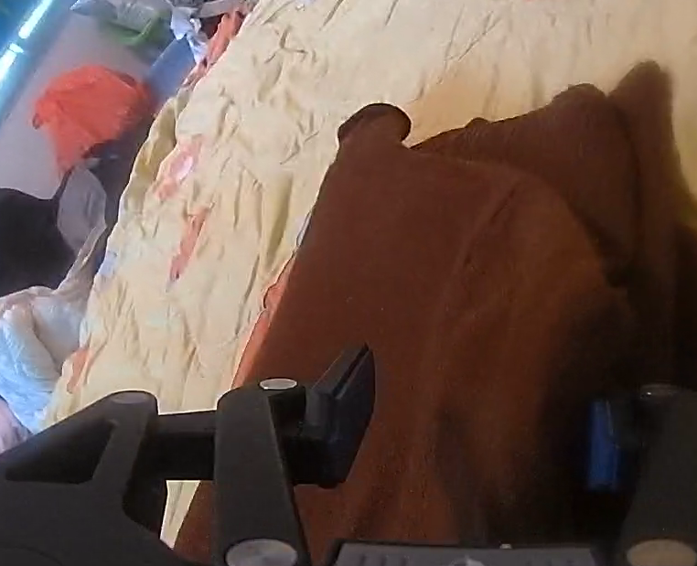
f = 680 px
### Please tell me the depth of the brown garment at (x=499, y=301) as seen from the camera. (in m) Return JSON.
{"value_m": 0.149}

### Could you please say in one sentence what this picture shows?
A dark gripper is positioned over a brown piece of fabric lying on a pale yellow, wrinkled bedcover.

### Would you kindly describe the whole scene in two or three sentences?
A brown cloth item, possibly a garment, is spread over a wrinkled pale yellow cover with some reddish-orange patches. The black jaws of a gripper reach in from the bottom of the view. On the left, beyond the edge of the cover, there is a clutter of items including something bright orange-red and some whitish plastic-looking material.

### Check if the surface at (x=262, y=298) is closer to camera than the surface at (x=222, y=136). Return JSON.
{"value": true}

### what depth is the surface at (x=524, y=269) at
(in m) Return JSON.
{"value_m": 0.151}

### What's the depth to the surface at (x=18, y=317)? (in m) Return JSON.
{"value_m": 0.908}

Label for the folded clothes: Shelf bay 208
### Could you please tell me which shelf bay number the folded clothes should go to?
Shelf bay 208

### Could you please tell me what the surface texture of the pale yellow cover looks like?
It looks wrinkled and puckered, like quilted fabric.

